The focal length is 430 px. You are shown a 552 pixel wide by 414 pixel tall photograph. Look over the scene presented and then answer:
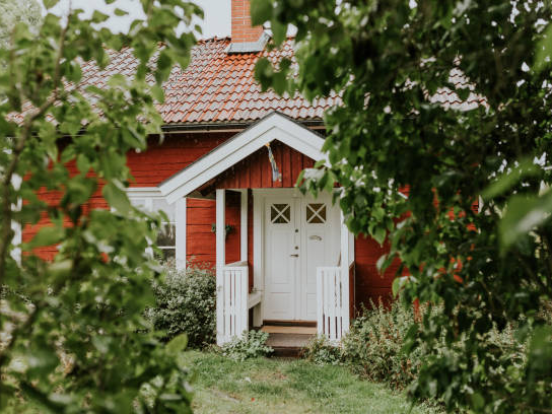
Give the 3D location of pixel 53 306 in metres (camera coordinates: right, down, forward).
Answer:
(-0.56, 0.25, 1.07)

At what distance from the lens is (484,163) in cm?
162

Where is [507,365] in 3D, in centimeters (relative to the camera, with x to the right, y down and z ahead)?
(95, 65, 176)

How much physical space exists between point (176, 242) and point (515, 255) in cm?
792

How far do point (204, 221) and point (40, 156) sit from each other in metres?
7.35

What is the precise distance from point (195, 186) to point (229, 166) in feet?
2.00

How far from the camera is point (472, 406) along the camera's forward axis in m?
1.48

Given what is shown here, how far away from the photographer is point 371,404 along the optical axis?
4.81m

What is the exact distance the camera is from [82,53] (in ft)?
4.36

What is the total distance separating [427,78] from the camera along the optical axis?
5.68ft

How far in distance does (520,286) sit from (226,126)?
7230 millimetres

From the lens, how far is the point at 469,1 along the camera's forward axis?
125 cm

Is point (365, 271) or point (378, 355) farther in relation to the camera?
point (365, 271)

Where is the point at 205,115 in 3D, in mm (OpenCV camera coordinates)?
(-1406, -1832, 8558)

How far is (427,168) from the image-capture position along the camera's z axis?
1403mm

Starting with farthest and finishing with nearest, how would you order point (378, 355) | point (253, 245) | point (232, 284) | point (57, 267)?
point (253, 245) → point (232, 284) → point (378, 355) → point (57, 267)

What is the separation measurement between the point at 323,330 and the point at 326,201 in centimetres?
260

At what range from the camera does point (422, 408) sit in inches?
183

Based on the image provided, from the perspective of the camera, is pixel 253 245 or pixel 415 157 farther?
pixel 253 245

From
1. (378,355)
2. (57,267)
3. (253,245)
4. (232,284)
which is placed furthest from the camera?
(253,245)

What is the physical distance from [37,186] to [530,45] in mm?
1786

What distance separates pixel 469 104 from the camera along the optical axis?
6.46ft

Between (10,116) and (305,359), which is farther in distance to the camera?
(10,116)
